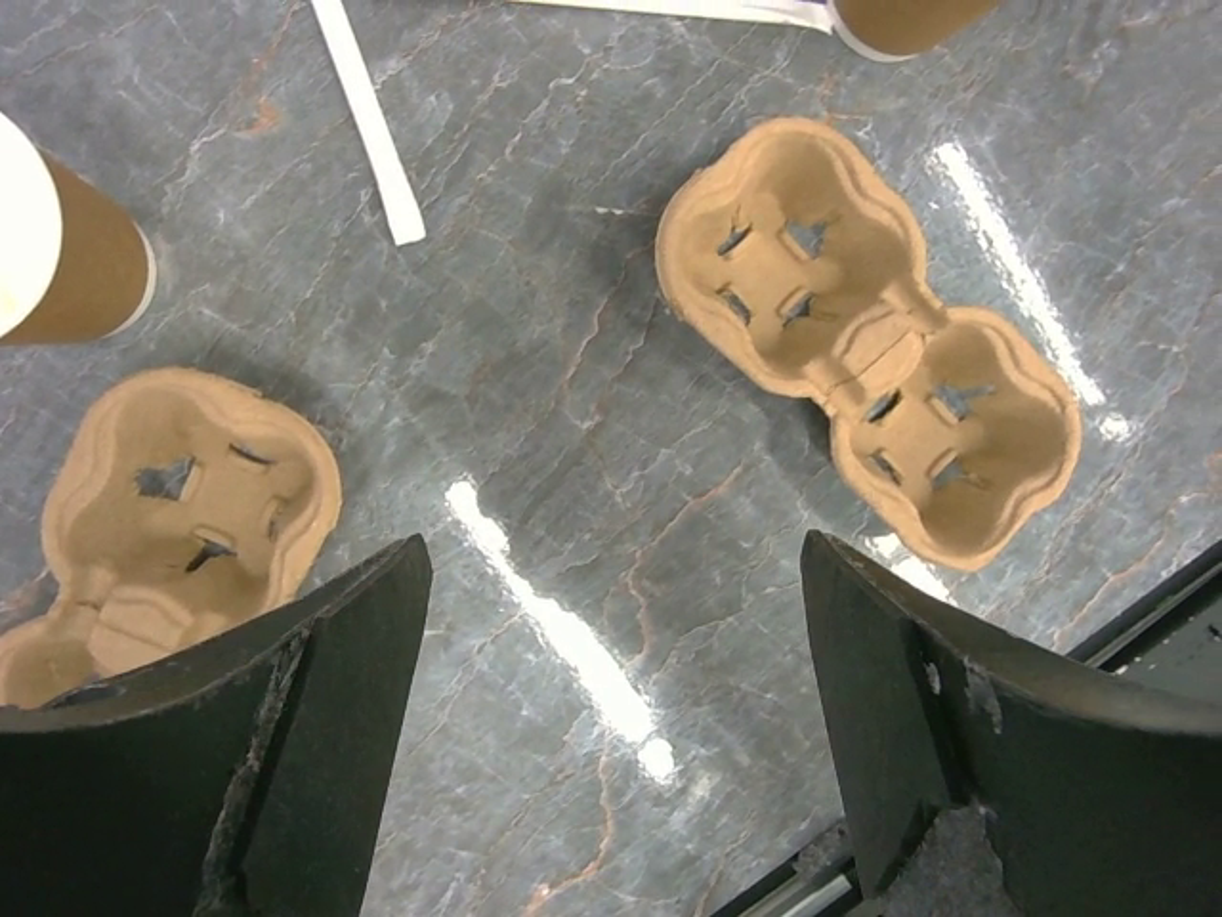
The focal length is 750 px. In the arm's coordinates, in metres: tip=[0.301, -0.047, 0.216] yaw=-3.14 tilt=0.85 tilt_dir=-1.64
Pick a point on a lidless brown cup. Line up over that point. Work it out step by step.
Lidless brown cup: pixel (48, 249)
Where the gripper would land: (585, 486)
Gap right in the picture ~ -0.181 m
Gap up in the picture ~ 0.087 m
Picture right, in the arm's axes = (cos(yaw), sin(yaw)) = (cos(-3.14), sin(-3.14)) = (-1.000, -0.002)
Picture up, in the arm's axes = (-sin(yaw), cos(yaw)) = (0.002, -1.000)
Move = gap right * picture right + gap up * picture up = -0.181 * (-1.000, -0.002) + 0.087 * (0.002, -1.000) = (0.181, -0.087) m
Goal = tip + move = (0.301, -0.047) + (0.181, -0.087) = (0.482, -0.134) m
Length of the move = sqrt(0.181**2 + (-0.087)**2) = 0.201 m
Lined up before the move (within 0.02 m)? 0.201 >= 0.02, so no
